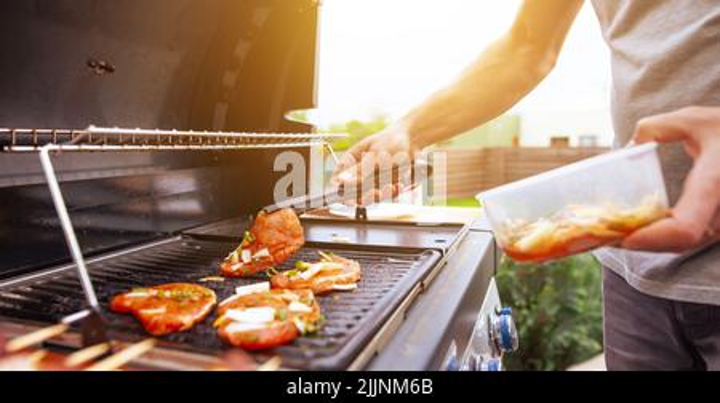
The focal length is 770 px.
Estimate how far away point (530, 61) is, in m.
1.119
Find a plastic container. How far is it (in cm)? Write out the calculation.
Position in the image: (578, 205)
Endpoints: (493, 231), (663, 179)
Span in pixels = sqrt((663 - 493)^2 + (231 - 179)^2) = 178 px
Actual span ≈ 15.9 cm
Distance = focal length * actual span / span in pixels = 770 * 15.9 / 178 = 68.8 cm
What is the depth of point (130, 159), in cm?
107.6
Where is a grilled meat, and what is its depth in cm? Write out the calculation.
Position in the image: (167, 306)
Endpoints: (111, 307), (215, 303)
Span in pixels = sqrt((215 - 111)^2 + (307 - 303)^2) = 104 px
Actual span ≈ 10.4 cm
Distance = focal length * actual span / span in pixels = 770 * 10.4 / 104 = 77.0 cm
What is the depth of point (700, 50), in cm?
81.5
